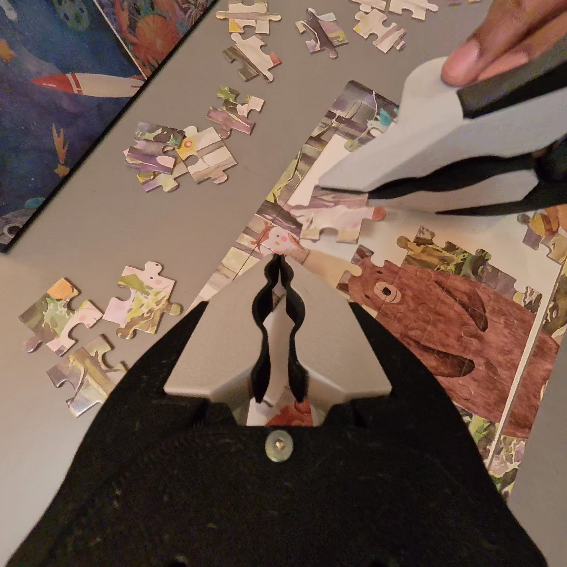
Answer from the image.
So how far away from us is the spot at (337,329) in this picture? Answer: 8.4 cm
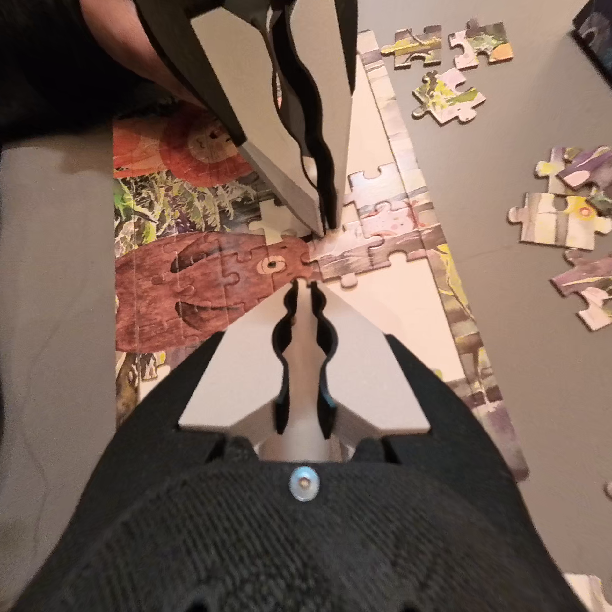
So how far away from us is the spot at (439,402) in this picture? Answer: 7.0 cm
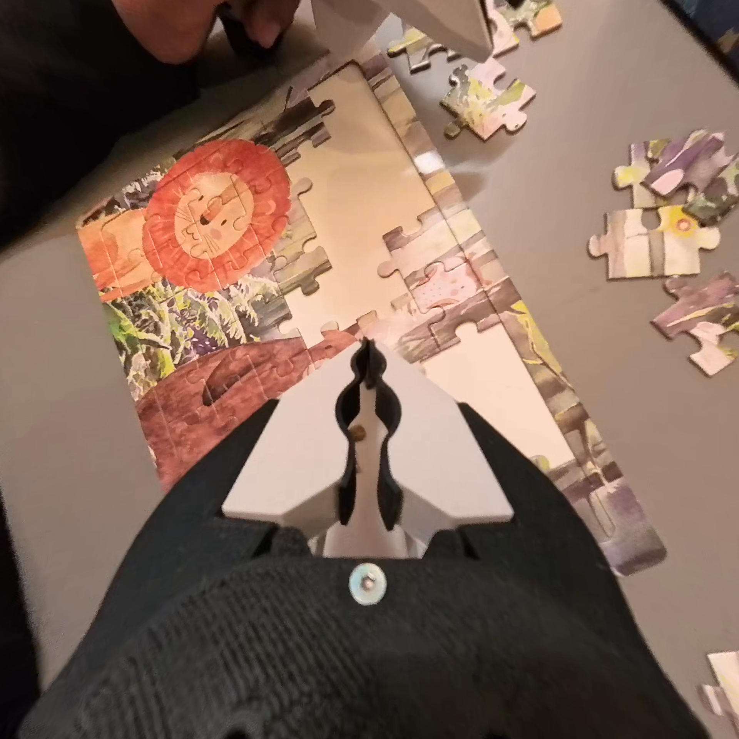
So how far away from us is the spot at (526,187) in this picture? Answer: 15.1 cm
